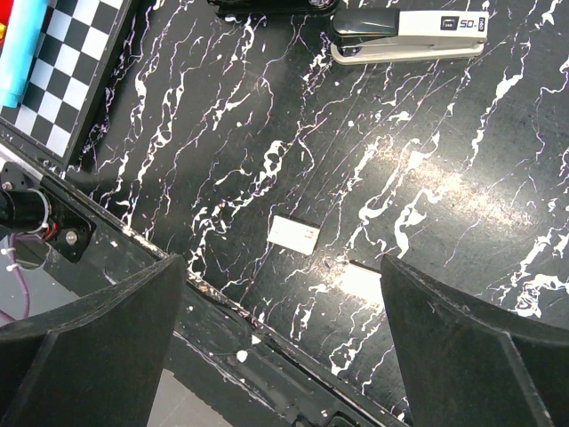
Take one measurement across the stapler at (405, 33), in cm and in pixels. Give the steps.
Actual size ~ 14.2 cm
Opposite edges: (332, 38), (486, 29)
Size in the image = sqrt((486 - 332)**2 + (38 - 29)**2) = 154 px
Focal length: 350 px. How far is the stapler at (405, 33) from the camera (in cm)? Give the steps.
Depth = focal length * actual size / size in the image = 350 * 14.2 / 154 = 32.3 cm
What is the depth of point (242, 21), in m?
0.425
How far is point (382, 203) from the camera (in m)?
0.382
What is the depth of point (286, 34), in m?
0.409
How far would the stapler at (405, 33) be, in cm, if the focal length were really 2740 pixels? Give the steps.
Depth = focal length * actual size / size in the image = 2740 * 14.2 / 154 = 252.6 cm
